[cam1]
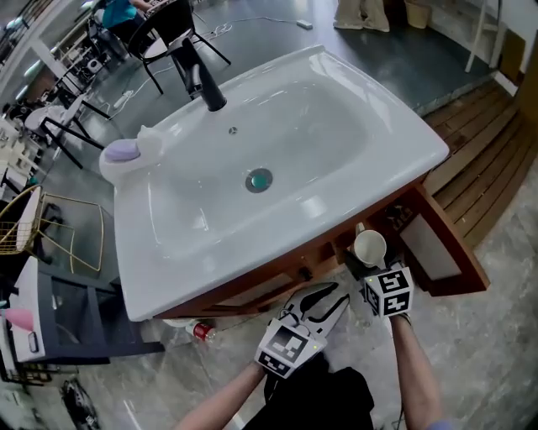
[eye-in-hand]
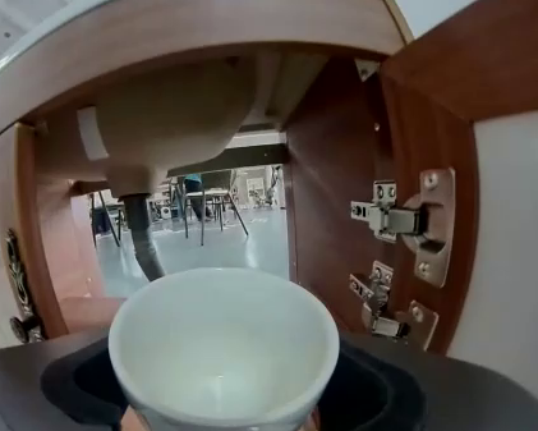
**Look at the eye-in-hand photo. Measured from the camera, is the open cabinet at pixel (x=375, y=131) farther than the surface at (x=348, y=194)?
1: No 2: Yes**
1

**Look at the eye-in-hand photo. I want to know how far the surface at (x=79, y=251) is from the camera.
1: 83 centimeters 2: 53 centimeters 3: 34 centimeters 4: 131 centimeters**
3

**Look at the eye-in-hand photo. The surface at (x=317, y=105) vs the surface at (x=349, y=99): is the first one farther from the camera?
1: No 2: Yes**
2

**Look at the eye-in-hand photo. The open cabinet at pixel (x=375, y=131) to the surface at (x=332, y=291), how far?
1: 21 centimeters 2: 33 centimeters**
1

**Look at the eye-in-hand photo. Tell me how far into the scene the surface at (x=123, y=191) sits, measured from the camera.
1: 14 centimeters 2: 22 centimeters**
2

